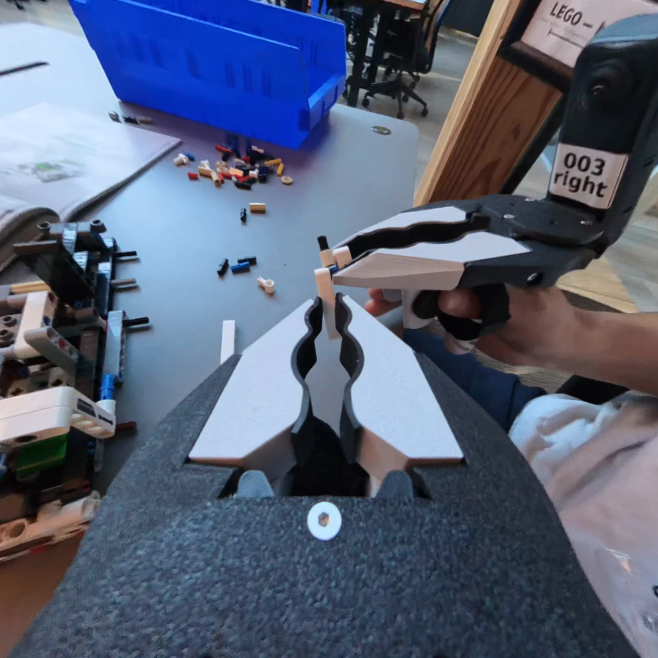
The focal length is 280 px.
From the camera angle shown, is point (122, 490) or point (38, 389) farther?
point (38, 389)

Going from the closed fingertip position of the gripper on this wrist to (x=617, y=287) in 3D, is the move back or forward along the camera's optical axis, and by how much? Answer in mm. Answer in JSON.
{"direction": "forward", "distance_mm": 1420}

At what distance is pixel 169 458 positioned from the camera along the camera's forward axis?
0.064 m

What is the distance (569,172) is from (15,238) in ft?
1.254

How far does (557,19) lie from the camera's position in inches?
14.61

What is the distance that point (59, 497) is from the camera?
10.7 centimetres

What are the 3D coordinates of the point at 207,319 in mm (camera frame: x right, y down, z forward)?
(-89, -7, 203)

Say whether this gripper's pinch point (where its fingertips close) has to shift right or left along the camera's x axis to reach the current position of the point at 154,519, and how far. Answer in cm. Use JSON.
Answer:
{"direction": "left", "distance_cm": 3.4}

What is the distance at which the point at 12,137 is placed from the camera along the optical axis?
29.2 cm

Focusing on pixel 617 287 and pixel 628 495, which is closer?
pixel 628 495

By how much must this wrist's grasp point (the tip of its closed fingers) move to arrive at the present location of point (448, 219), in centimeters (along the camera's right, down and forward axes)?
(7.2, -5.2, 1.4)

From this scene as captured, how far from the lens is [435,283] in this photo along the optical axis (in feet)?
0.461

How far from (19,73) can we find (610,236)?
2.364 feet

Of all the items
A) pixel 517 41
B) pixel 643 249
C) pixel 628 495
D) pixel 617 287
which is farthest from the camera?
pixel 643 249

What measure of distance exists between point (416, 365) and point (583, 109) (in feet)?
0.565

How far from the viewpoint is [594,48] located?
0.129 m

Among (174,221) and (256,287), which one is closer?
(256,287)

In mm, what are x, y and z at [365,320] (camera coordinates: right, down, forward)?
(15, -3, 113)

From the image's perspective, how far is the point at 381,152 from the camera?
41.5 centimetres

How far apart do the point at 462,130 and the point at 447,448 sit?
2.539 ft

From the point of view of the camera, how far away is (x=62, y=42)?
485 millimetres

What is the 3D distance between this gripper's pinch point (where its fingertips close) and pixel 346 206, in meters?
0.208

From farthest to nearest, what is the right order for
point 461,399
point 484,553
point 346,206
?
1. point 346,206
2. point 461,399
3. point 484,553

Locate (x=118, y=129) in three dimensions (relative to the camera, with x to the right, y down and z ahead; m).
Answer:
(-0.258, -0.245, 0.338)

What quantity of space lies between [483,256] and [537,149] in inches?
19.77

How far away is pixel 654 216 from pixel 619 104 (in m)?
3.382

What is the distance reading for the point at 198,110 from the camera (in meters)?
0.371
